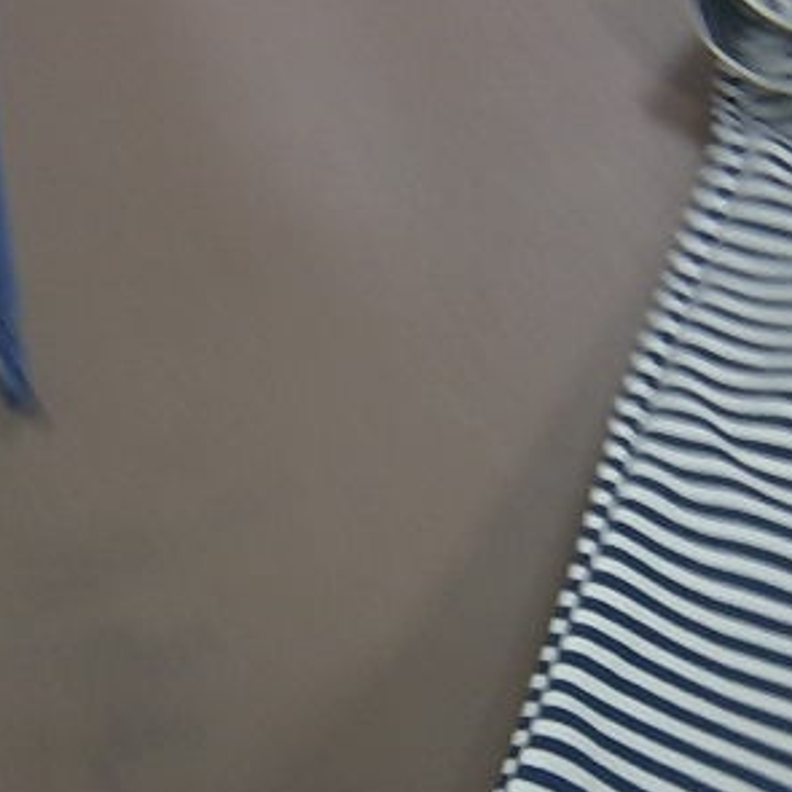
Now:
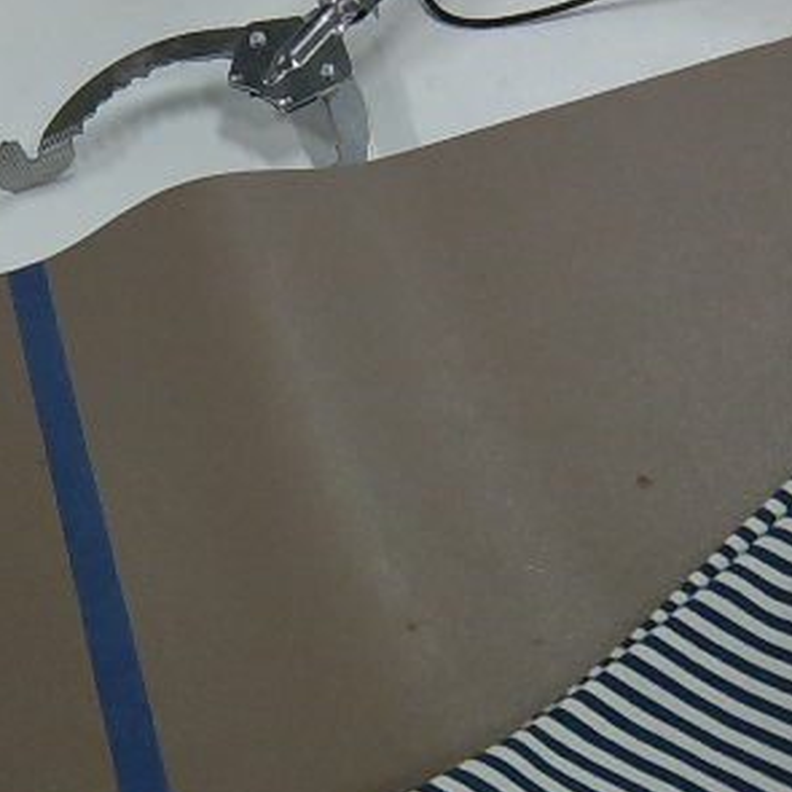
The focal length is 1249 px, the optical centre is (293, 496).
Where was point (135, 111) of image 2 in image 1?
out of view
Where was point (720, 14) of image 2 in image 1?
out of view
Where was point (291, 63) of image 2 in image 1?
out of view
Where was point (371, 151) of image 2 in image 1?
out of view
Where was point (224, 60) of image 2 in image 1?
out of view
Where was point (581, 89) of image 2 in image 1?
out of view
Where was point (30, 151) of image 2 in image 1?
out of view
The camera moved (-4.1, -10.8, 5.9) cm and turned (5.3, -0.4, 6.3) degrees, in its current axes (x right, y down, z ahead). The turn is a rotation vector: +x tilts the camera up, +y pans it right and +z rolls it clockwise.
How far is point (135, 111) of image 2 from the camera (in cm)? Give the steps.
Match in image 1: out of view, so can't triangulate
Estimated depth ≈ 51.1 cm
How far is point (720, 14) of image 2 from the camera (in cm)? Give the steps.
Match in image 1: out of view, so can't triangulate
Estimated depth ≈ 50.4 cm
